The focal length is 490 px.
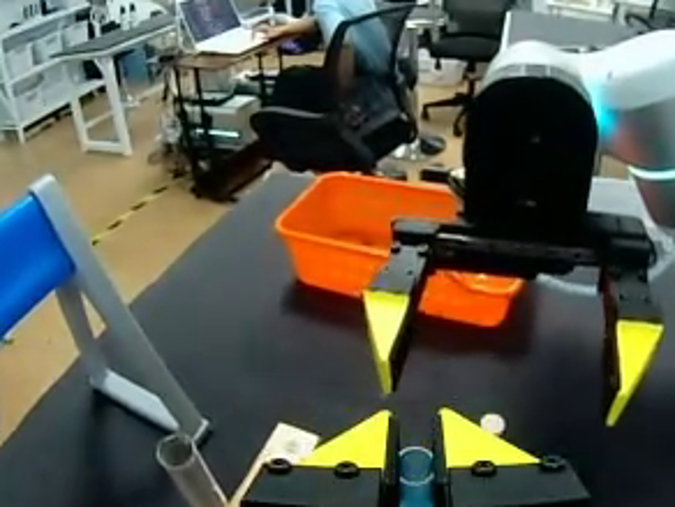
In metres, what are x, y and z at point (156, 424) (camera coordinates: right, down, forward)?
(-0.194, 0.177, 0.469)

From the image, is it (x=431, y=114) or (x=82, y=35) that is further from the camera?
(x=82, y=35)

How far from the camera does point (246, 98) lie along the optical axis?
2.70 m

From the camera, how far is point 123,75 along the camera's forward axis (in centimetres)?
427.3

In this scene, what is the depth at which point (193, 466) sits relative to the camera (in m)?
0.21

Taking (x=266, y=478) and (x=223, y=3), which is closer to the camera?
(x=266, y=478)

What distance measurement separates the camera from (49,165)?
3.09 metres

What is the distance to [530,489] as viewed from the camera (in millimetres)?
75

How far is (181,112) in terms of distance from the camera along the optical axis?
7.273ft

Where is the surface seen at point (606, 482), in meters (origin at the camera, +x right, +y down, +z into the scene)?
(0.235, 0.213, 0.362)

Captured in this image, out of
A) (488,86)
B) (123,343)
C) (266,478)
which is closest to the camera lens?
(266,478)

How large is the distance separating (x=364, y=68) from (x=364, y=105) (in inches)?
6.50

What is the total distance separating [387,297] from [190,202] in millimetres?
2368

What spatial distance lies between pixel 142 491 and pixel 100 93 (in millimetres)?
4962

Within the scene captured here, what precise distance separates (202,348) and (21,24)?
4.47 metres

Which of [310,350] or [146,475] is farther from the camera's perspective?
[310,350]

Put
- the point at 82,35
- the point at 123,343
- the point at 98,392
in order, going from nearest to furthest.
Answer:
the point at 123,343, the point at 98,392, the point at 82,35

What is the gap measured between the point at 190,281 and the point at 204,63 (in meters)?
1.50

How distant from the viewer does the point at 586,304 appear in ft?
1.81

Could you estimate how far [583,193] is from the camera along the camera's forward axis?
0.23 m

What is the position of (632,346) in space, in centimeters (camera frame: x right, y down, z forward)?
(11.2, 3.7, 16.3)

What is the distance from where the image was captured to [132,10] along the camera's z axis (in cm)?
309.3

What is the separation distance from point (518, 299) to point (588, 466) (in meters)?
0.24
